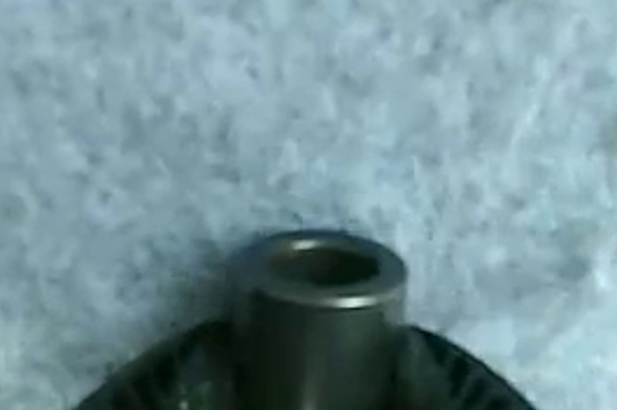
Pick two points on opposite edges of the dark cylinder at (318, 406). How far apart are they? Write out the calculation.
Actual span ≈ 1.5 cm
Opposite edges: (234, 404), (386, 408)
Apparent span = √((386 − 234)² + (408 − 404)²) = 152 px
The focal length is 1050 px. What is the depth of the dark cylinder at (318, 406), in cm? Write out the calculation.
Depth = focal length × actual span / apparent span = 1050 × 1.5 / 152 = 10.4 cm
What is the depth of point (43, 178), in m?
0.11
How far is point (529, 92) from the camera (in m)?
0.11
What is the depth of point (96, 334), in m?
0.12
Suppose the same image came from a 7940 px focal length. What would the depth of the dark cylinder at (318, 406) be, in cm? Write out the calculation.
Depth = focal length × actual span / apparent span = 7940 × 1.5 / 152 = 78.4 cm
